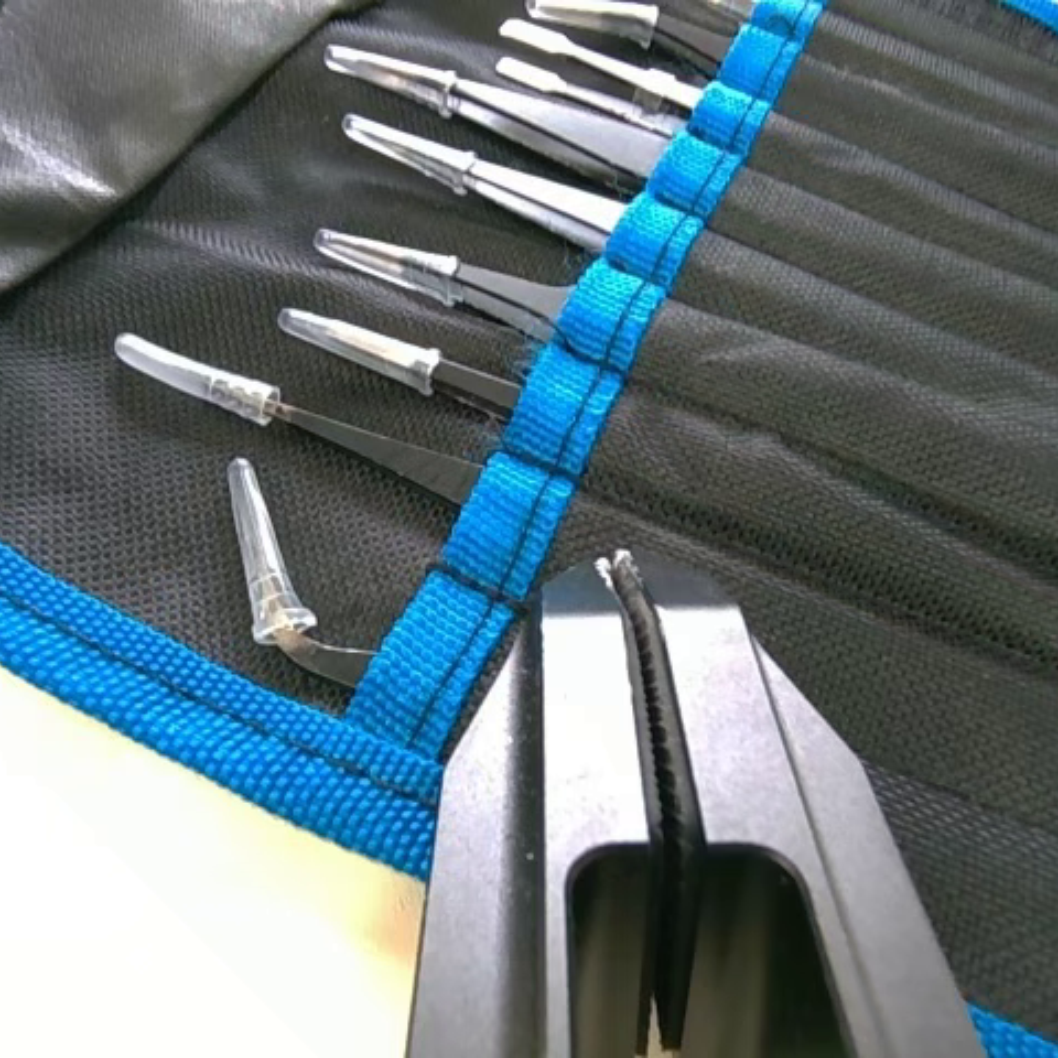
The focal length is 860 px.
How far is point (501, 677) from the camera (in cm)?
7.2
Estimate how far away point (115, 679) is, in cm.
9.5
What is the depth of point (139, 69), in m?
0.141
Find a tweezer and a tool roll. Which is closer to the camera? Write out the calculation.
Tweezer: pixel (607, 148), depth: about 14.7 cm
Tool roll: pixel (867, 373), depth: about 12.4 cm
Depths: 12.4 < 14.7
Closer to the camera: tool roll
